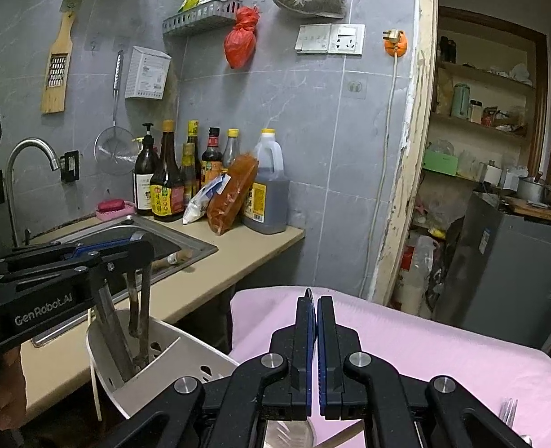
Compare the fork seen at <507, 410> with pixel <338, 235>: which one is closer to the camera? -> the fork seen at <507, 410>
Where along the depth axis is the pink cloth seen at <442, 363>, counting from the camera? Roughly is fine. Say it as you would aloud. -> eleven inches
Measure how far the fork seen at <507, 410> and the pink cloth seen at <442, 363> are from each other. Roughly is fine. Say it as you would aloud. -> five inches
